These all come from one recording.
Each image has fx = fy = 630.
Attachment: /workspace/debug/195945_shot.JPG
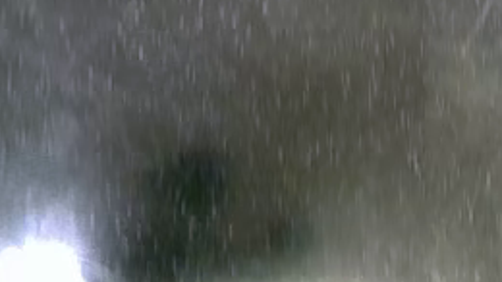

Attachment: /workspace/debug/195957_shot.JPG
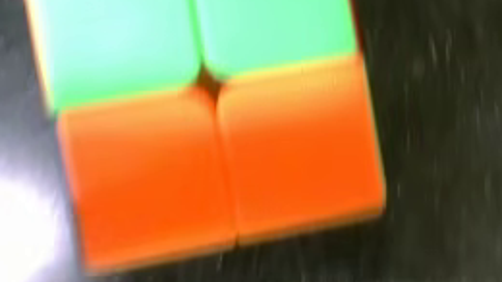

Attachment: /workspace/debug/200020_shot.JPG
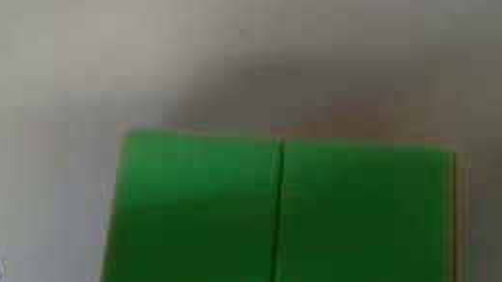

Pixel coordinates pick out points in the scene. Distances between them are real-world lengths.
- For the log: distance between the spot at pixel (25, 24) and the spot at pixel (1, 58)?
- 1.1 centimetres.
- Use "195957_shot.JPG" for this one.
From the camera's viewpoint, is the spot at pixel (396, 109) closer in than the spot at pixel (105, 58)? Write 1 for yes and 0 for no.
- 0
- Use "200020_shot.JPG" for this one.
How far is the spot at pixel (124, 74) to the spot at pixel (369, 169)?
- 8.2 centimetres.
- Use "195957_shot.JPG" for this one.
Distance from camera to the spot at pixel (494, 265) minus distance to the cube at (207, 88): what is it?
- 4.8 centimetres.
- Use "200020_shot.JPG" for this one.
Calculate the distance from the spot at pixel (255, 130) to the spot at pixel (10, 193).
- 6.3 centimetres.
